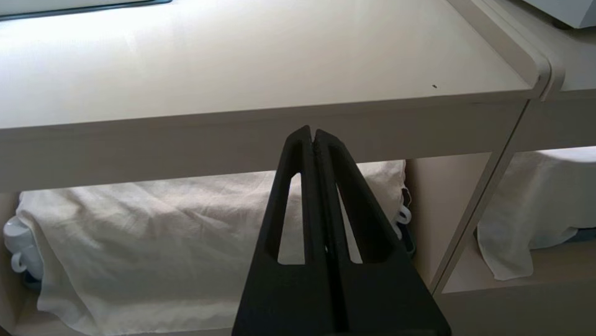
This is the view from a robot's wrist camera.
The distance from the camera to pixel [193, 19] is 57.9 centimetres.
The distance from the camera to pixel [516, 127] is 51.5 centimetres.
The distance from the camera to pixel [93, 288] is 76.3 centimetres.
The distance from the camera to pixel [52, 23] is 57.1 centimetres.
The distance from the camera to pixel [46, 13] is 59.2 centimetres.
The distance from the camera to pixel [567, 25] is 57.0 centimetres.
